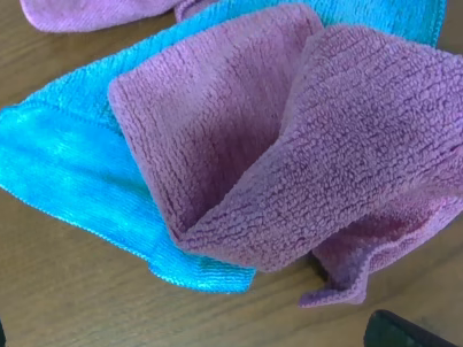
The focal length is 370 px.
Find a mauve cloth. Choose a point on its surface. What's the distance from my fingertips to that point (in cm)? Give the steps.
Where the fingertips would meet: at (178, 342), depth: about 9.5 cm
Mauve cloth: at (322, 149), depth: about 14.2 cm
Ahead = object depth - fingertip depth = 14.2 - 9.5 = 4.7 cm
Right of the fingertips: about 5.5 cm
Down from the fingertips: about -5.6 cm
Distance = sqrt(ahead^2 + right^2 + down^2) = sqrt(4.7^2 + 5.5^2 + (-5.6)^2) = 9.1 cm
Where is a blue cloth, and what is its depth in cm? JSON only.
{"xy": [59, 160], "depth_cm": 24.1}
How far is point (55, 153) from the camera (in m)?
0.242
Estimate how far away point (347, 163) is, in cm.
14.0
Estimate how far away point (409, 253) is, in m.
0.206
